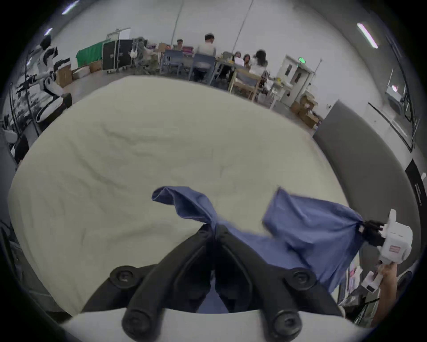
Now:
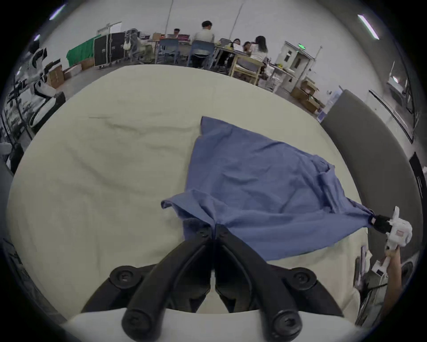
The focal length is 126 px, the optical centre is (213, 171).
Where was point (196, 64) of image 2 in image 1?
[198, 77]
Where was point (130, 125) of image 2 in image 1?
[121, 135]
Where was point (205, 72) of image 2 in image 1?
[199, 87]
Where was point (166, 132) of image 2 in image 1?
[148, 142]
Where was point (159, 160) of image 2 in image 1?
[138, 165]
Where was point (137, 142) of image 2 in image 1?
[124, 149]
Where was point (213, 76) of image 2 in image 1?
[205, 90]
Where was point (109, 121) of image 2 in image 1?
[105, 129]
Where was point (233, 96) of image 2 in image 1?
[219, 111]
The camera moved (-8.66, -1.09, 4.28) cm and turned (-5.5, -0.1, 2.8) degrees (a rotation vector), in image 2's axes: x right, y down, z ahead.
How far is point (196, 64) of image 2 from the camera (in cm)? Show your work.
Same point in image 1: (198, 77)
Lens distortion: too large to triangulate
Estimated depth ≈ 227.0 cm
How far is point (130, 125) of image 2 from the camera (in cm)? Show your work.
Same point in image 1: (121, 135)
Lens distortion: too large to triangulate
Estimated depth ≈ 28.7 cm
